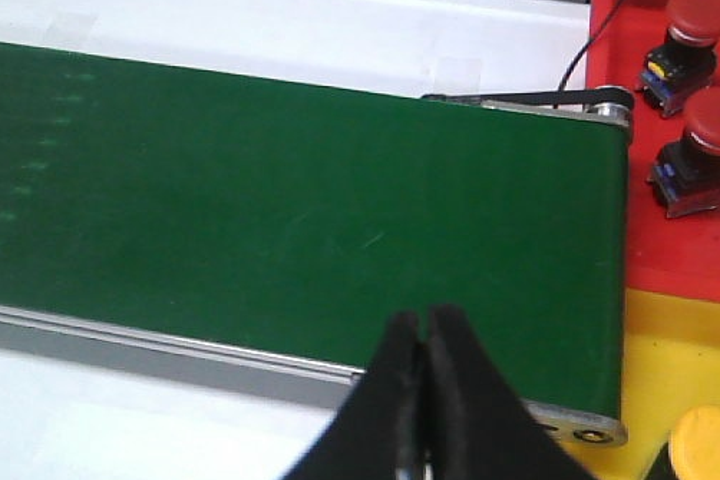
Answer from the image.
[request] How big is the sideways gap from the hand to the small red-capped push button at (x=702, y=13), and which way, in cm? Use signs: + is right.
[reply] 15.3
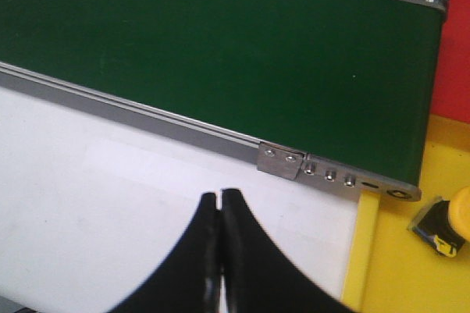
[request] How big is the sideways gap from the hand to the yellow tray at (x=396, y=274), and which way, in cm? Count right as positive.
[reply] 13.5
